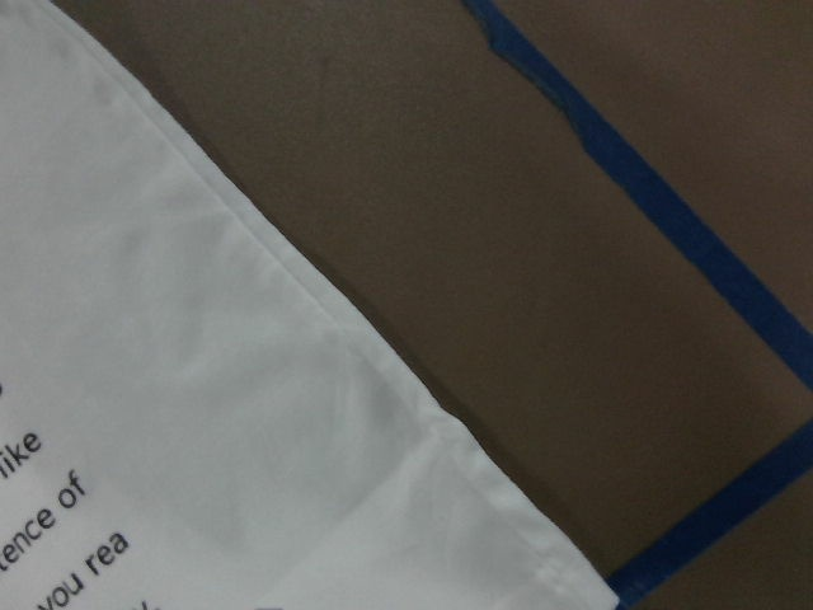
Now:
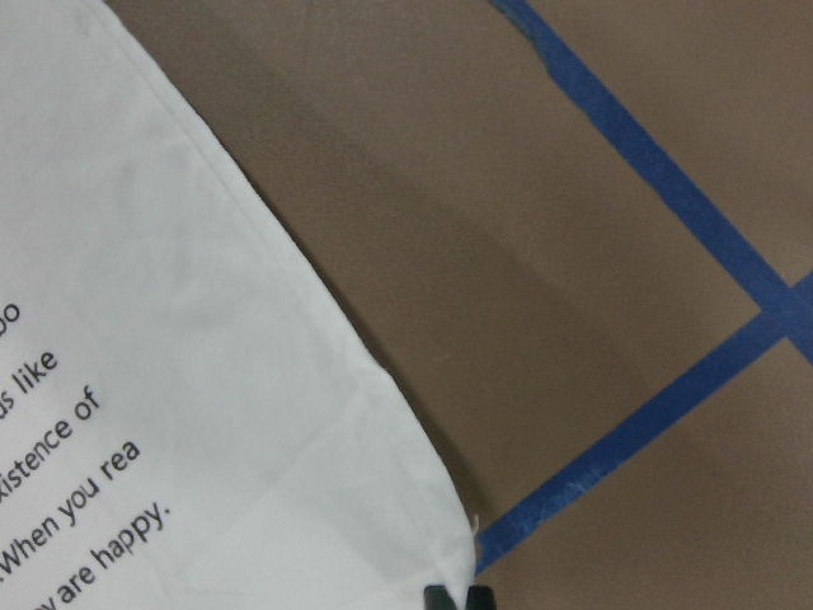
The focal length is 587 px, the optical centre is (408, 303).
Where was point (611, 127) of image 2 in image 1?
[652, 204]
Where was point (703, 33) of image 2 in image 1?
[750, 104]
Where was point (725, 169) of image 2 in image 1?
[780, 251]
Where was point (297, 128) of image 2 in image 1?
[309, 202]
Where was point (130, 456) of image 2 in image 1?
[118, 560]
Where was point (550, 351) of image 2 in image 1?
[589, 449]
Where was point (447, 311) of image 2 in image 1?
[473, 403]
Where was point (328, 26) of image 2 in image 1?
[343, 94]
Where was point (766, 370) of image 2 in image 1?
out of view
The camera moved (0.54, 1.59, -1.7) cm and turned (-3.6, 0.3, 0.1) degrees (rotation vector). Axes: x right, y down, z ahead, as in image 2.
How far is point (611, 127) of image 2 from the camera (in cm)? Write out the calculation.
In image 1: (652, 204)
Lens distortion: small
Without the rotation = (652, 204) rotated by (3.6, -0.3, -0.1) degrees = (651, 165)
Shift in x = 651 - 611 = 40 px
Pixels from centre = 651 - 408 = 243 px
Depth = (focal length · move right - pixels from centre · move ahead) / shift = (587 · 0.54 - 243 · (-1.7)) / 40 = (316.98 - (-413.1)) / 40 = 730.08 / 40 = 18.3 cm
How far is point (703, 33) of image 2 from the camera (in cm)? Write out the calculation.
In image 1: (750, 104)
Lens distortion: small
Without the rotation = (750, 104) rotated by (3.6, -0.3, -0.1) degrees = (754, 62)
Shift in x = 754 - 703 = 51 px
Pixels from centre = 754 - 408 = 346 px
Depth = (focal length · move right - pixels from centre · move ahead) / shift = (587 · 0.54 - 346 · (-1.7)) / 51 = (316.98 - (-588.2)) / 51 = 905.18 / 51 = 17.7 cm
